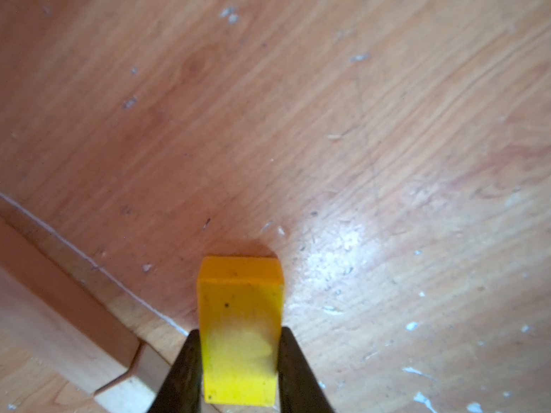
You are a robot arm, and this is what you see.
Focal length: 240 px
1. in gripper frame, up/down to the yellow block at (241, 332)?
up by 1.3 cm
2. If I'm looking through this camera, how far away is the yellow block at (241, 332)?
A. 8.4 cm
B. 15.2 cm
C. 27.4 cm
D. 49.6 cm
A.
